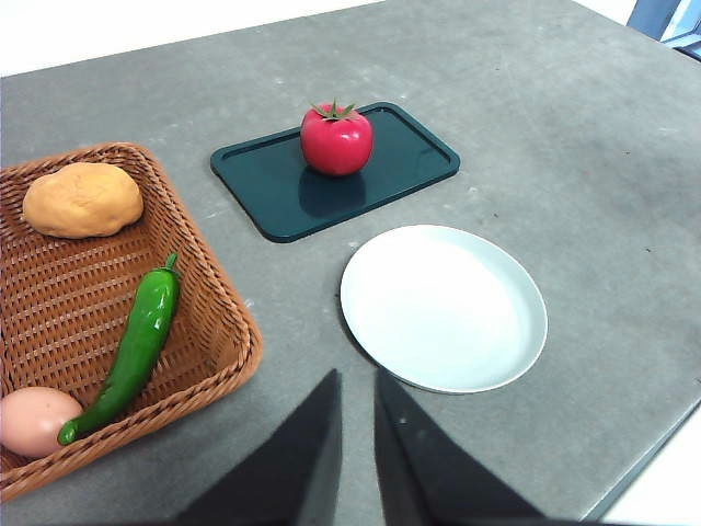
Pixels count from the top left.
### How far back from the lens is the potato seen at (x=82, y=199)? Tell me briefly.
42.0 cm from the camera.

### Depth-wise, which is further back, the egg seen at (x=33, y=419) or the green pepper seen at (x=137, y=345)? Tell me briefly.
I'd go with the green pepper.

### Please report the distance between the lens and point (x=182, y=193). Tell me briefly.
I'd say 53.3 cm.

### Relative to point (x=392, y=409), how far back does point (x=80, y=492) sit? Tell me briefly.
Something like 23.5 cm.

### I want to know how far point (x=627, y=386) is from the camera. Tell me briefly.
I'd estimate 43.2 cm.

